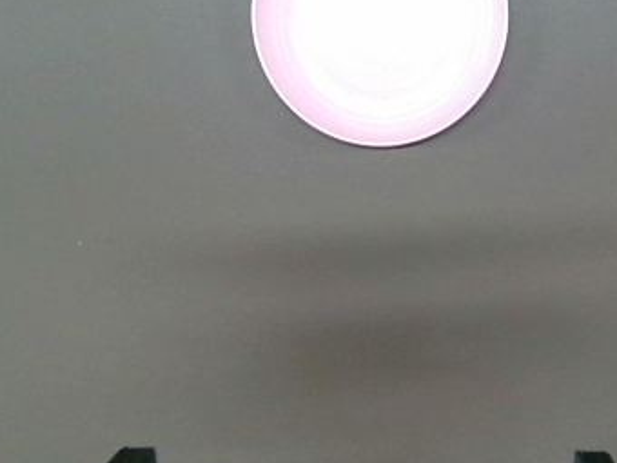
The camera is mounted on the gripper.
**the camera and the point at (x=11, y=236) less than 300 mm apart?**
no

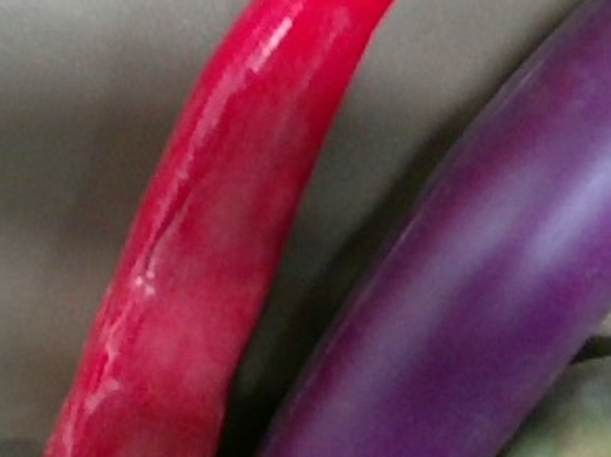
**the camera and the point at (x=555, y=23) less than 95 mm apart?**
no

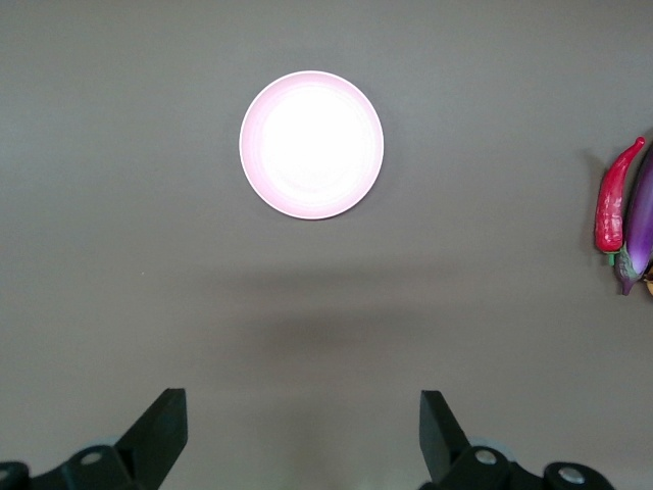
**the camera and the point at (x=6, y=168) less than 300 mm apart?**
no

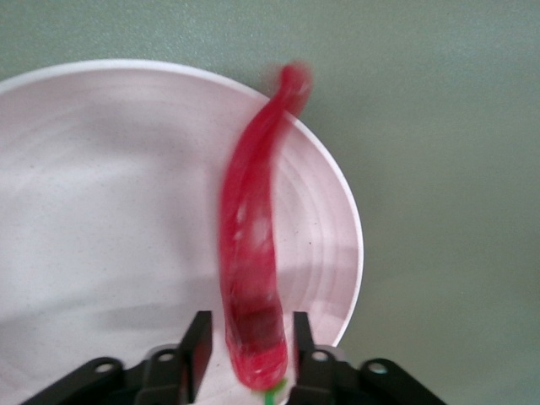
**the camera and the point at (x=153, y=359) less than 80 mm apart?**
no

